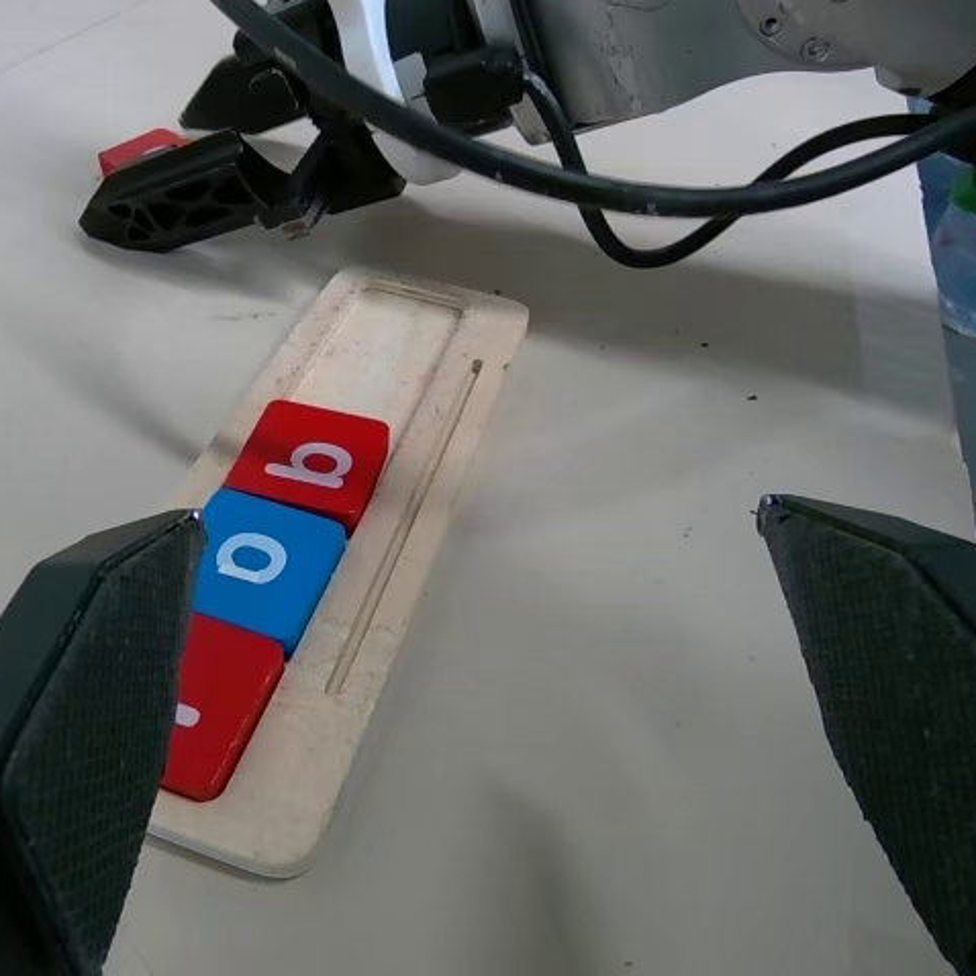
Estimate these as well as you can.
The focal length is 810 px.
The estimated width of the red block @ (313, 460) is 3.2 cm.
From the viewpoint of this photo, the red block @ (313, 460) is 18.6 cm away.
